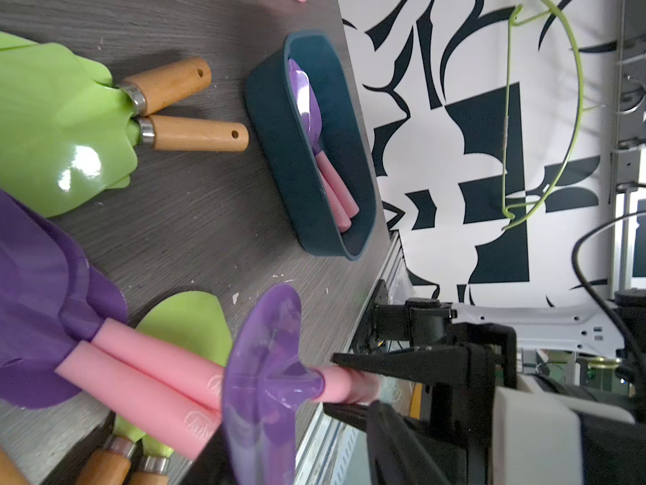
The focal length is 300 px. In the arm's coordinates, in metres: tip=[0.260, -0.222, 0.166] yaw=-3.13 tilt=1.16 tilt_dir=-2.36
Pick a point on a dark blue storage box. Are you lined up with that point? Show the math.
Dark blue storage box: pixel (270, 100)
Going straight down, the gripper lands at: (121, 387)
Offset right in the image ≈ 0.106 m
Offset up in the image ≈ 0.230 m
Image right, in the arm's axes = (cos(yaw), sin(yaw)) = (cos(-3.13), sin(-3.13)) = (-1.000, -0.012)
Image up, in the arm's axes = (-sin(yaw), cos(yaw)) = (0.012, -1.000)
Move = offset right * image right + offset up * image up = 0.106 * (-1.000, -0.012) + 0.230 * (0.012, -1.000) = (-0.103, -0.231) m
New position = tip + move = (0.260, -0.222) + (-0.103, -0.231) = (0.157, -0.453) m
Length of the move = sqrt((-0.103)^2 + (-0.231)^2) = 0.253 m
Lined up (within 0.02 m)? 0.253 >= 0.02, so no
